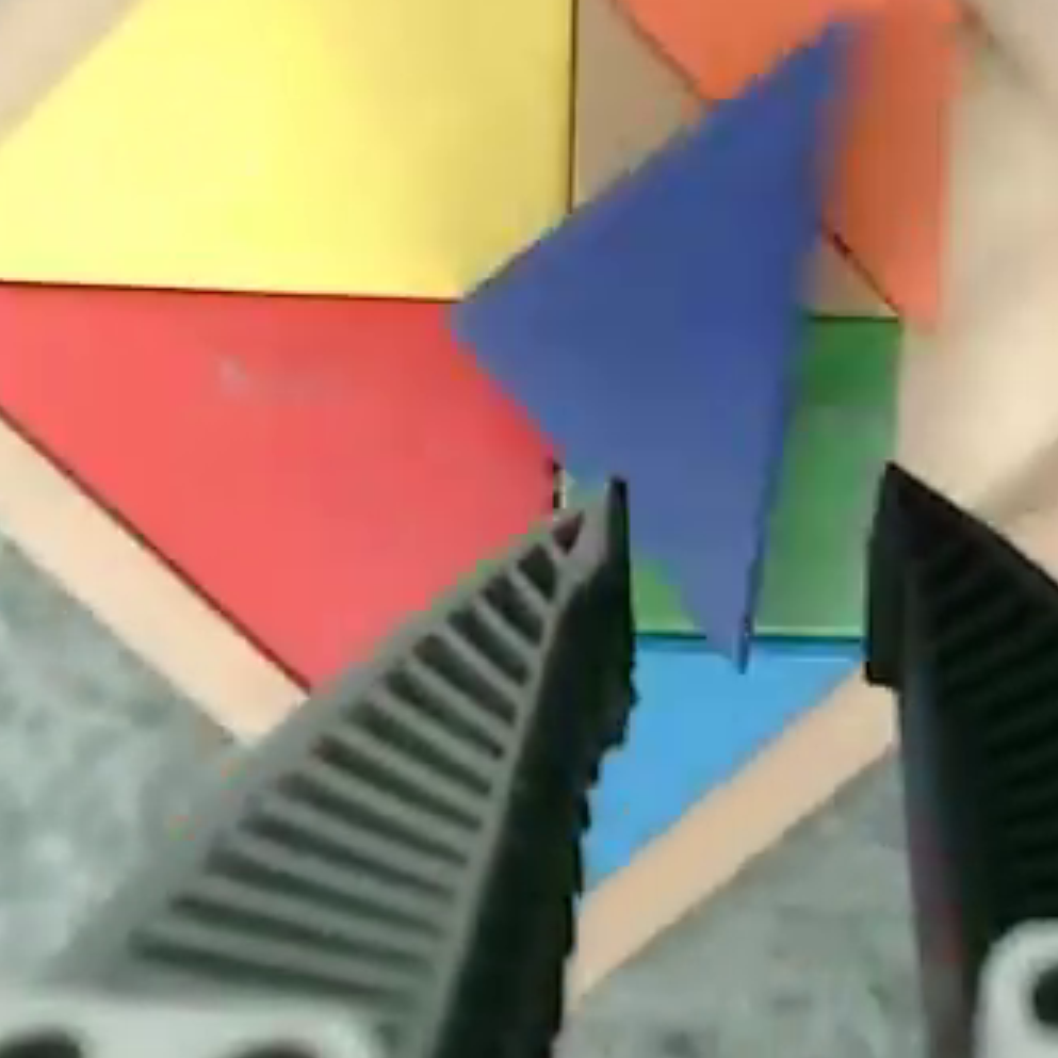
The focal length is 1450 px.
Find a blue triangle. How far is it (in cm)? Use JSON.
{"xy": [644, 324], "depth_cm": 13.0}
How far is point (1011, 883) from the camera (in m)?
0.08
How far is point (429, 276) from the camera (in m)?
0.14
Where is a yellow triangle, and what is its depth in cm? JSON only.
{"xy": [324, 107], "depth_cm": 13.7}
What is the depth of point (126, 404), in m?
0.14
